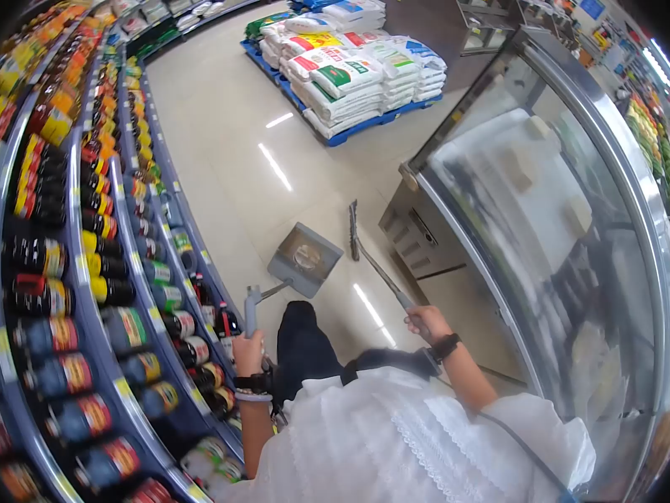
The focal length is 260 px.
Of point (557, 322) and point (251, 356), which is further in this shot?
point (557, 322)

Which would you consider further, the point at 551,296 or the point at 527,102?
the point at 527,102

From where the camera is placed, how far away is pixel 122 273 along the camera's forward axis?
64.0 centimetres

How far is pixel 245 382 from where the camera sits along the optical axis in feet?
1.29

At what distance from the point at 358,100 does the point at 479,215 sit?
1.04 m

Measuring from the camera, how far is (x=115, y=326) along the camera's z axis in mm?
503

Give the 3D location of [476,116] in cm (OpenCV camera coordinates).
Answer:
(56.8, -54.6, 81.4)

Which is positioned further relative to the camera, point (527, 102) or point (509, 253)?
point (527, 102)

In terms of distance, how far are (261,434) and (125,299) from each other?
24.19 inches

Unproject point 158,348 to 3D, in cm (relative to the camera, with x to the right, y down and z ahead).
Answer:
(-55.8, 30.1, 63.0)

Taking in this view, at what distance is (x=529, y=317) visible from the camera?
613 mm

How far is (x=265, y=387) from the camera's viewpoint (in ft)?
1.36

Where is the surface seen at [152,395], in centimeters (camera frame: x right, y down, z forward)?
(-50.5, 39.6, 49.5)

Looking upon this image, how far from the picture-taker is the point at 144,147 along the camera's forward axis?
1280 millimetres

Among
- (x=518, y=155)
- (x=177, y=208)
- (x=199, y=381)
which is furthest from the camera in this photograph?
(x=177, y=208)

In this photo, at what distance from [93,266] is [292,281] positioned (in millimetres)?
836

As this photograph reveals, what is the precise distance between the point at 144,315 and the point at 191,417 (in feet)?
1.18

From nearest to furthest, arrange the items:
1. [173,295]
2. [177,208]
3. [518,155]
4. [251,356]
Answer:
[251,356]
[518,155]
[173,295]
[177,208]

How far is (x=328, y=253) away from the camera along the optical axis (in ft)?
4.10

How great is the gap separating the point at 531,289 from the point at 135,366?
118.1cm

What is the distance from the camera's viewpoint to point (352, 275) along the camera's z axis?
1460mm

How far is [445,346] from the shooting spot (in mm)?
442

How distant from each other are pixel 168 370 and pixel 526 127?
1.45 m
